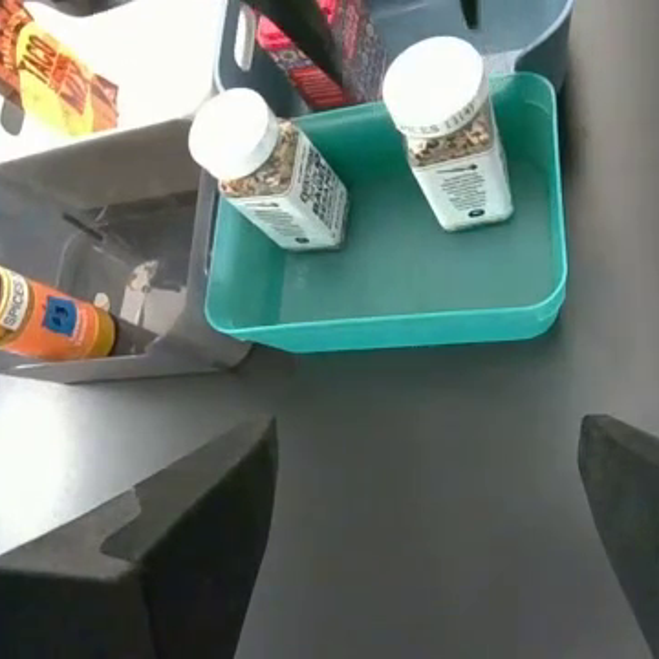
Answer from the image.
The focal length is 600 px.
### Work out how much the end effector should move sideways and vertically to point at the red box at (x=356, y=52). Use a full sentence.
Lining the jaws up with the red box at (x=356, y=52) requires a translation of 0.024 metres left and 0.095 metres up.

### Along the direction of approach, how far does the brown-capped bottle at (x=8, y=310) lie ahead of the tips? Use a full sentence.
Moving straight along its axis, the tool tip reaches the level of the brown-capped bottle at (x=8, y=310) after 0.225 metres.

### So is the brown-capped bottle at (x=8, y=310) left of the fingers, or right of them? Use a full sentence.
For alignment with the brown-capped bottle at (x=8, y=310), the direction of travel is left.

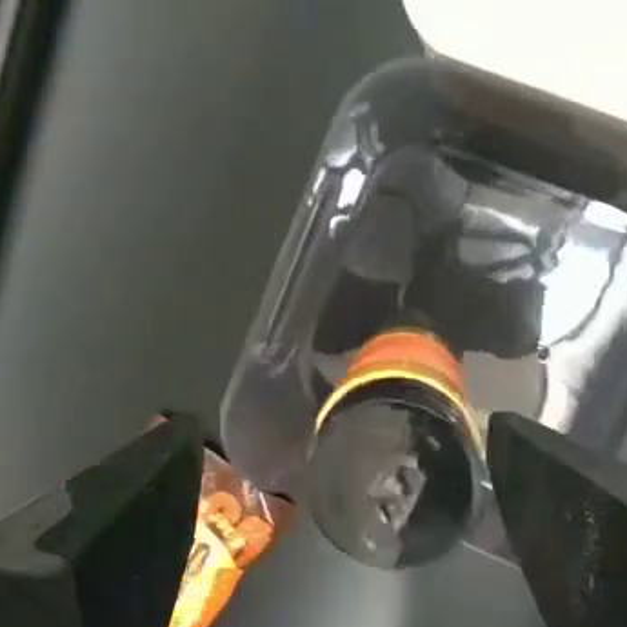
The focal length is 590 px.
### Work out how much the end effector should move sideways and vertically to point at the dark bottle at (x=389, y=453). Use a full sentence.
Lining the jaws up with the dark bottle at (x=389, y=453) requires a translation of 0.012 metres right and 0.019 metres down.

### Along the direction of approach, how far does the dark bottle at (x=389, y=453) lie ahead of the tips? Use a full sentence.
Moving straight along its axis, the tool tip reaches the level of the dark bottle at (x=389, y=453) after 0.025 metres.

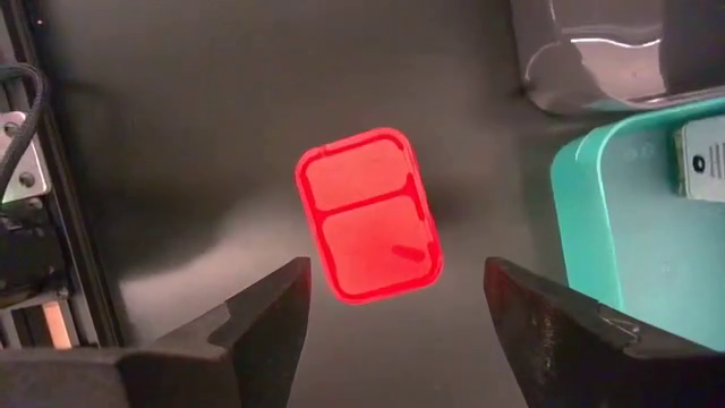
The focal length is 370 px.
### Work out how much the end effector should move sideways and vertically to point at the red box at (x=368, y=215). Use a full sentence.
Lining the jaws up with the red box at (x=368, y=215) requires a translation of 0.009 metres left and 0.003 metres up.

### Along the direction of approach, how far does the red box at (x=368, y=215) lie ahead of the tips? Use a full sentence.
Moving straight along its axis, the tool tip reaches the level of the red box at (x=368, y=215) after 0.039 metres.

